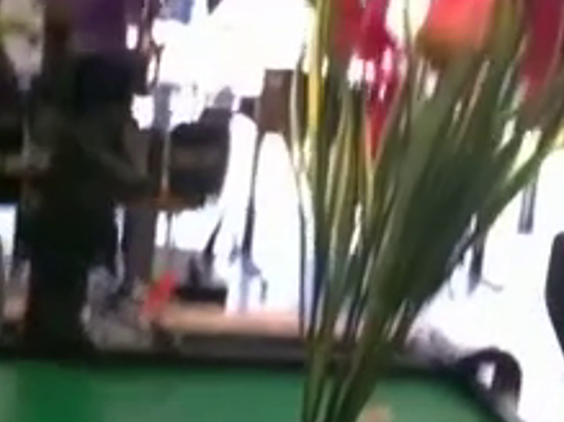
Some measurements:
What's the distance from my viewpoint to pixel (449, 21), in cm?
33.5
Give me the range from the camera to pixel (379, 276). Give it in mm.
339
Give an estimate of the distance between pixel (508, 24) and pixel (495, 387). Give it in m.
0.458
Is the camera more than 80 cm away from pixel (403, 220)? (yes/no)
no
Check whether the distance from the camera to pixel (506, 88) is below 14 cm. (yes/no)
no
